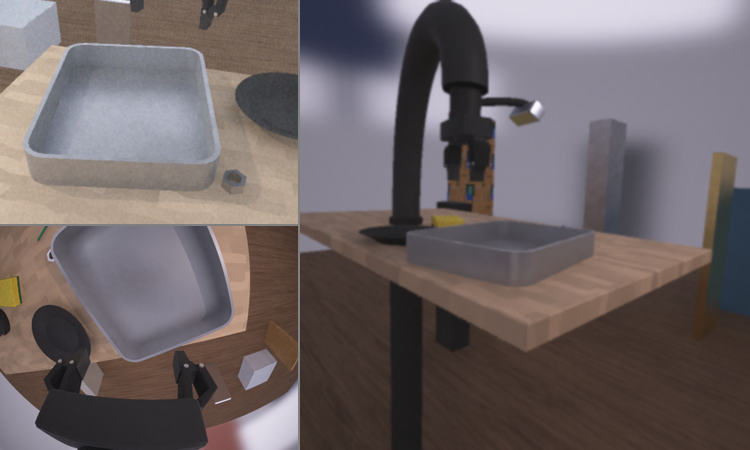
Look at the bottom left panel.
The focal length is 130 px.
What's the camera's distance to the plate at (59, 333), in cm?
26.5 cm
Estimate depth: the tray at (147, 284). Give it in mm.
215 mm
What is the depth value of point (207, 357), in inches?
59.2 in
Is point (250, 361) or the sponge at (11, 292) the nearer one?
the sponge at (11, 292)
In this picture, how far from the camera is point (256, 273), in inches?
35.8 in
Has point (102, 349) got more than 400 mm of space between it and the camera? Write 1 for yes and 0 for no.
0
